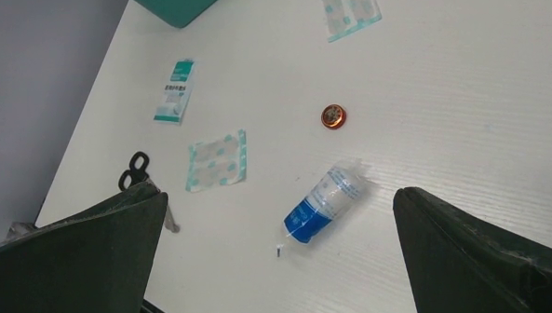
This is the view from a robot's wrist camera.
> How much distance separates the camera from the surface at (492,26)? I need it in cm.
It's about 36.4 cm away.
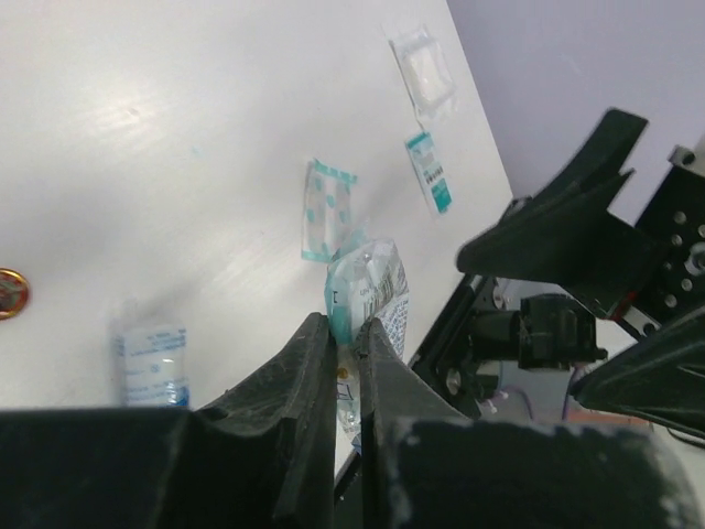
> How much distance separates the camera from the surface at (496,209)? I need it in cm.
It's about 69.7 cm away.
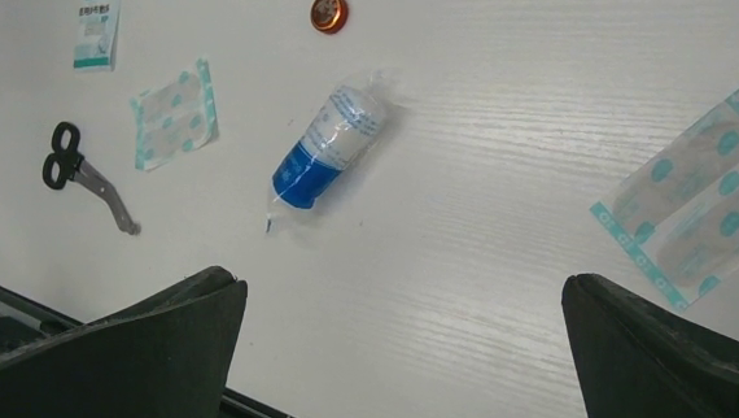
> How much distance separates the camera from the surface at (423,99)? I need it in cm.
It's about 33.3 cm away.
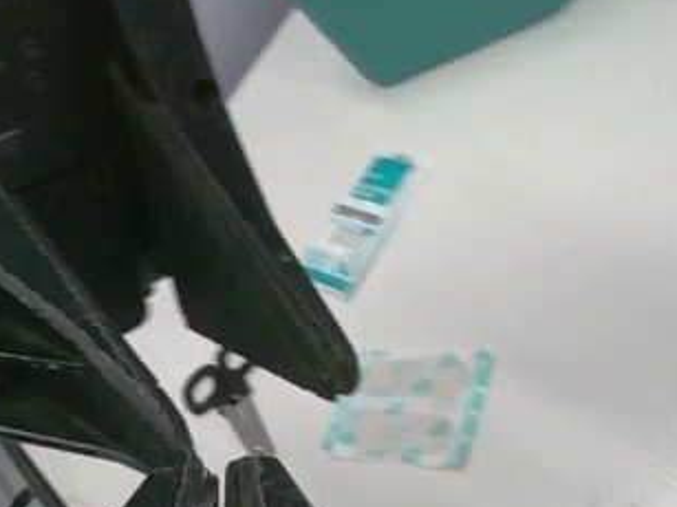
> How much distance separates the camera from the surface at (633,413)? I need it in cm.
It's about 43.4 cm away.
